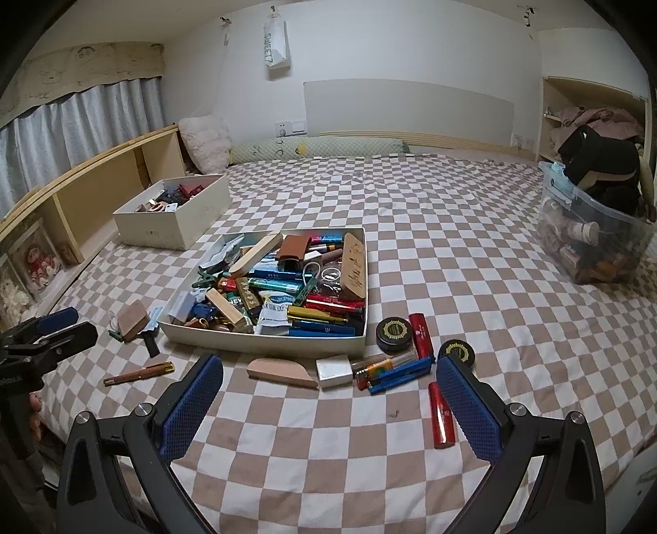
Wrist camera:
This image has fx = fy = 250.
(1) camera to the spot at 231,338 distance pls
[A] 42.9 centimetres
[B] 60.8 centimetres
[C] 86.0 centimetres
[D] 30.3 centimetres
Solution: [D]
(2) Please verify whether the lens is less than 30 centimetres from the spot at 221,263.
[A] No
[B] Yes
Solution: [A]
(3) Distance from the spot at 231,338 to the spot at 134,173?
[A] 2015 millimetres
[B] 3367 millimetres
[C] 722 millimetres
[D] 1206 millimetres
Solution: [D]
